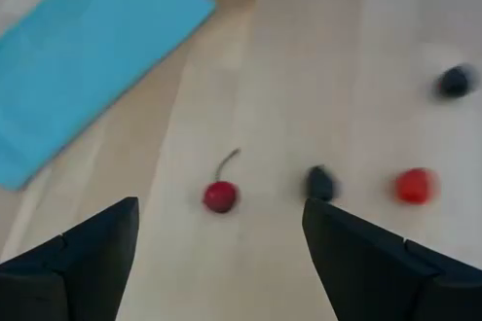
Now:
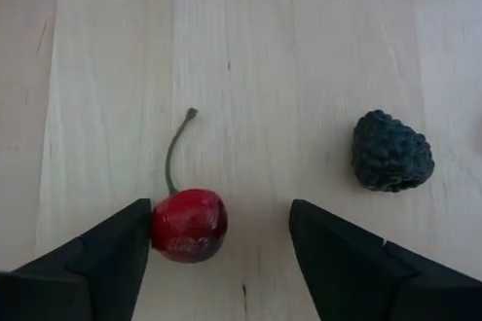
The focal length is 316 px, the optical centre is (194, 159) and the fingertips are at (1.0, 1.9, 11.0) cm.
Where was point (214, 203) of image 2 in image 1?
[235, 189]
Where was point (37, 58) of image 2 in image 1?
[165, 111]
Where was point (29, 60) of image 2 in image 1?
[161, 112]
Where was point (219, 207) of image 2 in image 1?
[237, 191]
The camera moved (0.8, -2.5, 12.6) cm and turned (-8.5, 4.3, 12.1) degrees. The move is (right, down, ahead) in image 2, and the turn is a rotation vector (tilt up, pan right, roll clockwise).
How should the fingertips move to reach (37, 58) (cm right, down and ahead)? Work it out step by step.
In image 1: (165, 111)
Lens distortion: small
With the camera's turn undone = (165, 111) rotated by (8.5, -4.3, -12.1) degrees = (125, 71)
Disparity in x = 125 - 37 = 88 px
Pixels from centre = 125 - 194 = -69 px
Depth = (focal length · move right - pixels from centre · move ahead) / disparity = (316 · 0.8 - (-69) · 12.6) / 88 = (252.8 - (-869.4)) / 88 = 1122.2 / 88 = 12.8 cm
Right of the camera = (x - centre x) · depth / focal length = (37 - 194) · 12.8 / 316 = -6.4 cm
Down from the camera = (y - centre y) · depth / focal length = (58 - 159) · 12.8 / 316 = -4.1 cm
From the fingertips = (right, down, depth) - fingertips = (-6.4, -4.1, 12.8) - (1.0, 1.9, 11.0) = (-7.4, -6.0, 1.8) cm
Between the fingers? no
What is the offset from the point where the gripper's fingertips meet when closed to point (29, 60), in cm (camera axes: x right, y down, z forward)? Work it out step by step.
In image 1: (161, 112)
Lens distortion: small
With the camera's turn undone = (161, 112) rotated by (8.5, -4.3, -12.1) degrees = (121, 73)
Disparity in x = 121 - 29 = 92 px
Pixels from centre = 121 - 194 = -73 px
Depth = (focal length · move right - pixels from centre · move ahead) / disparity = (316 · 0.8 - (-73) · 12.6) / 92 = (252.8 - (-919.8)) / 92 = 1172.6 / 92 = 12.7 cm
Right of the camera = (x - centre x) · depth / focal length = (29 - 194) · 12.7 / 316 = -6.6 cm
Down from the camera = (y - centre y) · depth / focal length = (60 - 159) · 12.7 / 316 = -4.0 cm
From the fingertips = (right, down, depth) - fingertips = (-6.6, -4.0, 12.7) - (1.0, 1.9, 11.0) = (-7.6, -5.9, 1.7) cm
Between the fingers? no
